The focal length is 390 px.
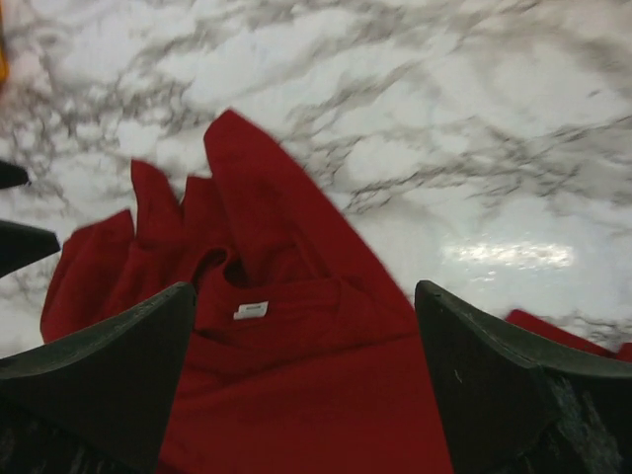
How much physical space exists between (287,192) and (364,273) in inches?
3.85

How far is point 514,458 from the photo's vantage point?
0.247 ft

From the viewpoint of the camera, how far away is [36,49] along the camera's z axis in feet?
1.563

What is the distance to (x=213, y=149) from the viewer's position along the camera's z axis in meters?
0.379

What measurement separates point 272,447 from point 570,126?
0.360 metres

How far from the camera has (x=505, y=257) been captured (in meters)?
0.313

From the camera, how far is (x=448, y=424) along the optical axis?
0.374ft

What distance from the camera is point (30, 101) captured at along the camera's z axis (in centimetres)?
46.8

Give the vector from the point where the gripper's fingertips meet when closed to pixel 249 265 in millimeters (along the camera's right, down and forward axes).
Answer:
(-56, 4, 197)

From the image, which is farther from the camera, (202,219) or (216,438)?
(202,219)

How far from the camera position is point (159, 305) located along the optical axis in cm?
11.7

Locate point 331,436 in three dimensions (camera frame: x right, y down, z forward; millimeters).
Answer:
(10, 157, 306)

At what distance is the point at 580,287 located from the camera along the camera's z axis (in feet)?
0.971

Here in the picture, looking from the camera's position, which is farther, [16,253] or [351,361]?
[351,361]

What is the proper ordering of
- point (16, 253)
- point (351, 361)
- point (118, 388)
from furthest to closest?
point (351, 361) → point (16, 253) → point (118, 388)

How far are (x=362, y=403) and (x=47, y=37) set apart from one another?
1.825 feet

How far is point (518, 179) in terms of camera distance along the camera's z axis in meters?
0.317

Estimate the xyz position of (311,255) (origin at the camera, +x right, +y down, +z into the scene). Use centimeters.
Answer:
(-0.6, 1.4, 33.9)

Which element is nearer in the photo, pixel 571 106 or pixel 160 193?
pixel 571 106

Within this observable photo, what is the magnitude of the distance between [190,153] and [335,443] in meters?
0.306

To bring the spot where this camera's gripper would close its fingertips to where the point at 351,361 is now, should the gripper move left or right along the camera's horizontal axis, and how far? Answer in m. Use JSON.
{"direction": "right", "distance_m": 0.032}

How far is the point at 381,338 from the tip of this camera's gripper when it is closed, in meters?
0.184

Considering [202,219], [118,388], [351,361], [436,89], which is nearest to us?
[118,388]

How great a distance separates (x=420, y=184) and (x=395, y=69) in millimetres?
111

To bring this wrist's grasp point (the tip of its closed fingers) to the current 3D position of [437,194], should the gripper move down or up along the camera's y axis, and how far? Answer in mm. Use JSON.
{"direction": "up", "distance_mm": 58}

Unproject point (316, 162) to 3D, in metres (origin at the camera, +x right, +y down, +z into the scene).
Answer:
(-0.002, -0.072, 0.364)

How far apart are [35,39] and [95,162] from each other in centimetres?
20.0
